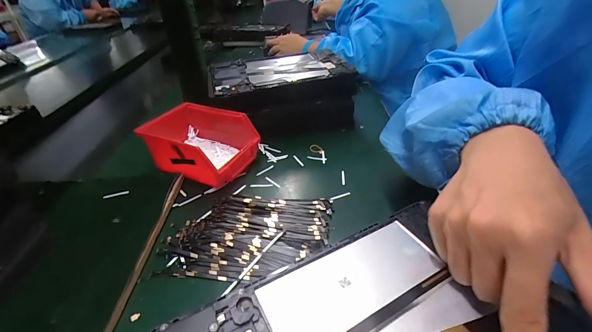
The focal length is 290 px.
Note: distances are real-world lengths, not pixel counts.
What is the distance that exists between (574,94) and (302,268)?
0.853 ft

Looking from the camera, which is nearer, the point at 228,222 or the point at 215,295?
the point at 215,295

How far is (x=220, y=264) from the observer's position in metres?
0.31

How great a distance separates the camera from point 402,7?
677mm

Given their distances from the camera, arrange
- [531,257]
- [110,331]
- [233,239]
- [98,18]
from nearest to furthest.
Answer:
[531,257] < [110,331] < [233,239] < [98,18]

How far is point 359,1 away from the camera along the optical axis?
727mm

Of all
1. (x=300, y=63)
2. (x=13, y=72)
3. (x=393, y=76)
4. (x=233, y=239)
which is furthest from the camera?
(x=13, y=72)

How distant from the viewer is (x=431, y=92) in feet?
1.01

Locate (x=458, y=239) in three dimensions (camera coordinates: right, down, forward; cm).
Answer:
(9.9, 4.5, 18.0)

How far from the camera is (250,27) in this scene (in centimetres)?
124.1

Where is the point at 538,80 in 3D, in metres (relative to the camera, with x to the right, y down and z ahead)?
(0.213, -0.075, 0.258)

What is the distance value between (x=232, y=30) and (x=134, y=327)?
1.16 meters

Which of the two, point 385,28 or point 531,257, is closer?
point 531,257

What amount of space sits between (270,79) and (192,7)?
0.659 feet

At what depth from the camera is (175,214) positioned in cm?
37.4

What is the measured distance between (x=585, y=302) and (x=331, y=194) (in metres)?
0.27

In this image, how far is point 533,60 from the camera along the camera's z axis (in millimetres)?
258

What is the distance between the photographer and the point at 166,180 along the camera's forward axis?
0.42 metres

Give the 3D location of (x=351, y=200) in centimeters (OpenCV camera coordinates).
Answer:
(7.3, 4.6, 38.9)

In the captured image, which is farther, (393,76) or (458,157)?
(393,76)

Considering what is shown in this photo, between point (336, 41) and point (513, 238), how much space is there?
2.179ft

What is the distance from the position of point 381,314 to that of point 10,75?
155.1cm

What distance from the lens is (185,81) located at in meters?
0.85
